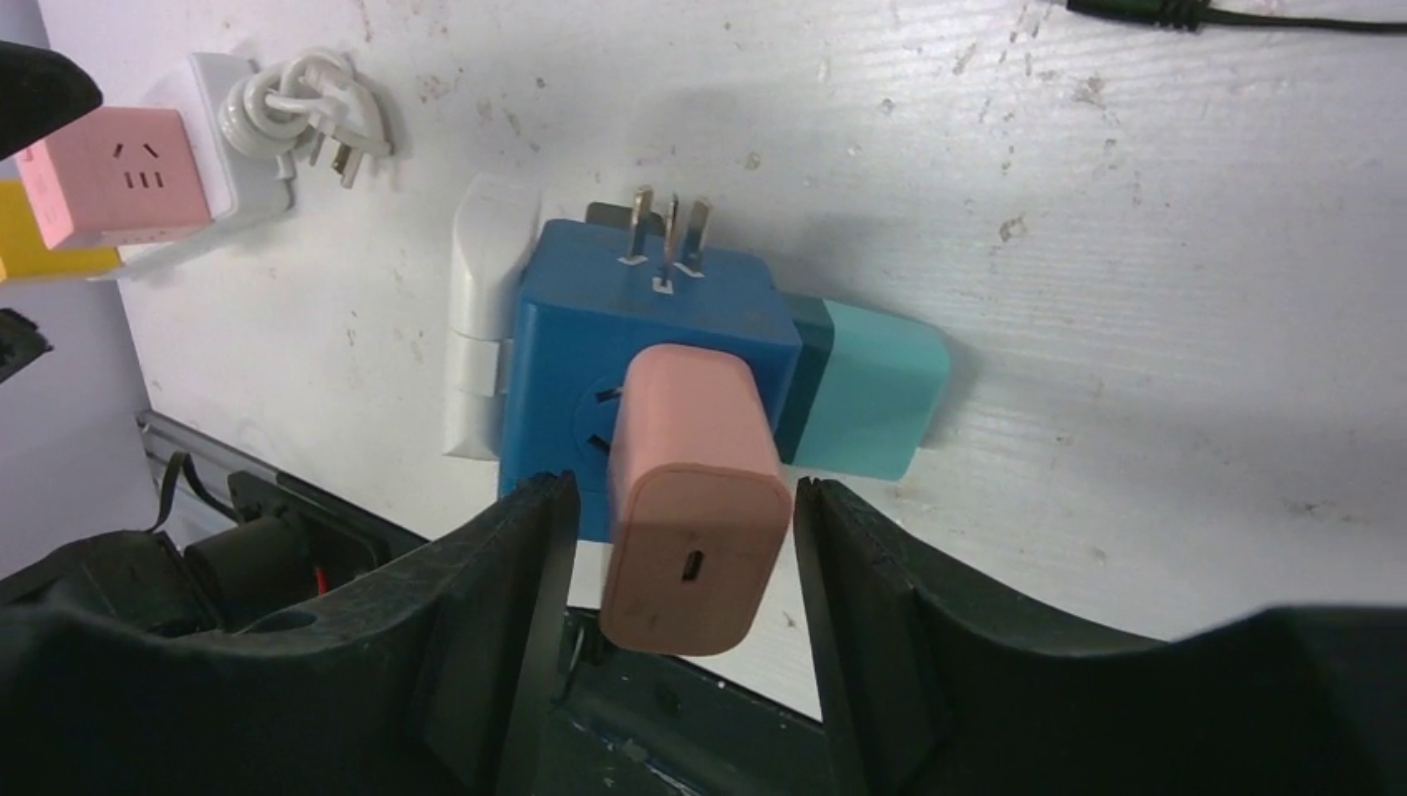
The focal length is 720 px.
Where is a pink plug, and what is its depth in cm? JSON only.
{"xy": [701, 498], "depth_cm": 11.4}
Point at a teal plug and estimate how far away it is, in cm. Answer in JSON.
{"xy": [876, 364], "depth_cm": 17.5}
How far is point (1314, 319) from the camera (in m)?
0.149
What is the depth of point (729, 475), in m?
0.113
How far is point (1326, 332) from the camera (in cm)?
14.8
